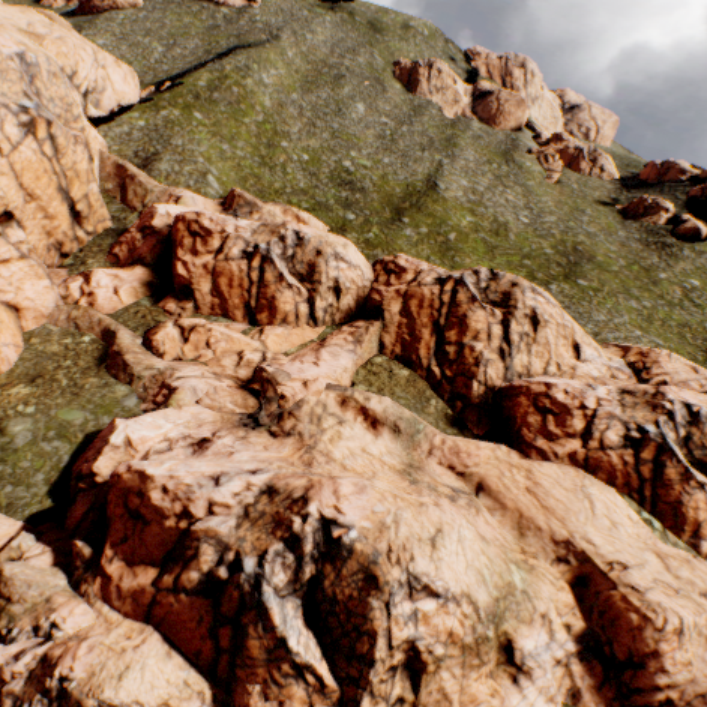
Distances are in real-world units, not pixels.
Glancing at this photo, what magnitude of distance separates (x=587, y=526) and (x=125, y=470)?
2372cm

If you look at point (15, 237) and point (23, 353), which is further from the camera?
point (15, 237)

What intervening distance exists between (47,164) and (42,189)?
199cm

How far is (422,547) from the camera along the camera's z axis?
1917 cm

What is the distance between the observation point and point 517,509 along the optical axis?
26797 millimetres

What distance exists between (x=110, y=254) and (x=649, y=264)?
60.2 metres

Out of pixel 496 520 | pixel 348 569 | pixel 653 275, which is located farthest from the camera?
pixel 653 275

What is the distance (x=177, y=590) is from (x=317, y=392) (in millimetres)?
15301

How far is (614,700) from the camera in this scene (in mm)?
20762

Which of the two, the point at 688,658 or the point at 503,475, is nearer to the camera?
the point at 688,658

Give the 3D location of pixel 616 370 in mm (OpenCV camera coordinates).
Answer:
(21641, 1432, 41047)

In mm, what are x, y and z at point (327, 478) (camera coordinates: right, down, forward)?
(-1212, 5756, 21909)

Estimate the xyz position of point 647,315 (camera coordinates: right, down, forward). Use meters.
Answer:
(30.03, -3.77, 51.20)

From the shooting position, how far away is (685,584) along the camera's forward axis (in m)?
24.0

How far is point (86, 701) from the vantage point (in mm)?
15170

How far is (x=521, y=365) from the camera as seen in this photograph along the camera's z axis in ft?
123

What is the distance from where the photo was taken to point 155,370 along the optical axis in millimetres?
31770

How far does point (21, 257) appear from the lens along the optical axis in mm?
34309

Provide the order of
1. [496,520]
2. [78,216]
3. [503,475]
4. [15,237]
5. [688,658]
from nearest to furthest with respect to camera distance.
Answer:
[688,658] → [496,520] → [503,475] → [15,237] → [78,216]

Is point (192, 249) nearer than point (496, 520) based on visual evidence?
No

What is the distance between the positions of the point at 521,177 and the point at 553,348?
43.7 metres

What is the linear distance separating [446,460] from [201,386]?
1630cm

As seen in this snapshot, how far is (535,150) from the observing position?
7863 cm
